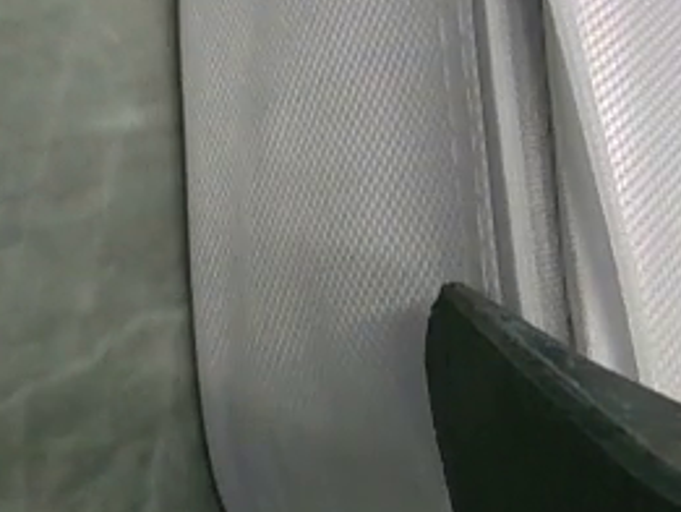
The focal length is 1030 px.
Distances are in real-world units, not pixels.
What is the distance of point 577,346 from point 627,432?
0.044 meters

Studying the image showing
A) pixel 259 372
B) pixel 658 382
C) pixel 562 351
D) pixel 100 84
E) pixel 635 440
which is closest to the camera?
pixel 635 440

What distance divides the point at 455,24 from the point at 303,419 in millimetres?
69

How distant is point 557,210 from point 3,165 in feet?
0.328

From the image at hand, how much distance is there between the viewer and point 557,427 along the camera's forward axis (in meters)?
0.103

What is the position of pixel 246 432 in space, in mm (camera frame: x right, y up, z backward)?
(-17, -31, -184)

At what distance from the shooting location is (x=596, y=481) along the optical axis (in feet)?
0.309

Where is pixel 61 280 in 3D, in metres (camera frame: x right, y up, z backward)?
(-0.053, -0.005, -0.188)

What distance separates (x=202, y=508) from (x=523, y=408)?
0.357ft

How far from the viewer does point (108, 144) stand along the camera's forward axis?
0.200 m

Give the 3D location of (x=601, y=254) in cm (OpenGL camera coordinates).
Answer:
(3.3, 0.0, -13.8)

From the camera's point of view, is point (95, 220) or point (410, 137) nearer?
point (410, 137)

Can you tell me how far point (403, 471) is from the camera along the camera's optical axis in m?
0.165

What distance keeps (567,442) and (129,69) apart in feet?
0.444

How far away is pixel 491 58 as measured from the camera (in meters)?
0.146

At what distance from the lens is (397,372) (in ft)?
0.525

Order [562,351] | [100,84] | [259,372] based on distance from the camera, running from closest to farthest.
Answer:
[562,351] → [259,372] → [100,84]

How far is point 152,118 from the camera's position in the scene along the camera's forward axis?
208 mm

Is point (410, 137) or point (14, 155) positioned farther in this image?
point (14, 155)

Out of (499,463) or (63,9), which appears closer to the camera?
(499,463)

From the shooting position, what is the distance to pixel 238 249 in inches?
7.16

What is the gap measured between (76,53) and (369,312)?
0.271ft

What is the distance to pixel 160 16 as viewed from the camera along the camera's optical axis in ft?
0.700
